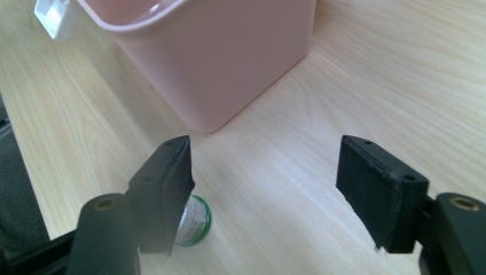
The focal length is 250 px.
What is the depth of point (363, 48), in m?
0.24
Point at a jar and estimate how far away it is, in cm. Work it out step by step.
Pixel: (195, 220)
Opposite edges: (188, 246), (203, 199)
Size in pixels = √((203 − 188)² + (246 − 199)²) = 49 px
Physical size ≈ 3.6 cm
Distance from the camera = focal length × physical size ÷ size in pixels = 250 × 3.6 ÷ 49 = 18.4 cm
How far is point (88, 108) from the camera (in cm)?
27.2
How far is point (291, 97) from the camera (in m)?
0.23
